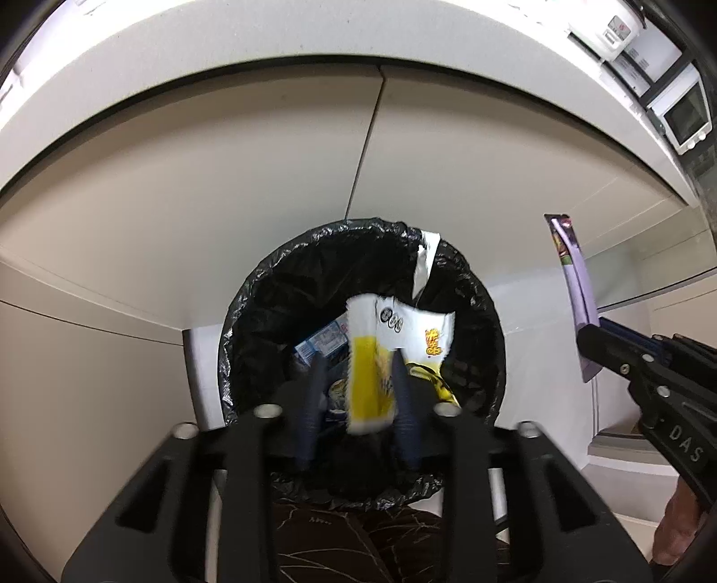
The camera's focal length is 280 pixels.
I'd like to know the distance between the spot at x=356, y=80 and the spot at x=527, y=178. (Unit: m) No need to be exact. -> Approximately 0.23 meters.
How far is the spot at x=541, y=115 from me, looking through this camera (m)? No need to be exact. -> Somewhere near 0.15 meters.
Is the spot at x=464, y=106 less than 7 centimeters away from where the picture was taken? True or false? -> False
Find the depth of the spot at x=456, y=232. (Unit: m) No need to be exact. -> It's 0.37 meters away.
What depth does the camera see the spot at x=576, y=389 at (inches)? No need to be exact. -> 38 inches.
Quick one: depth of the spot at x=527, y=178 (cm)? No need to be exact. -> That's 24 centimeters.
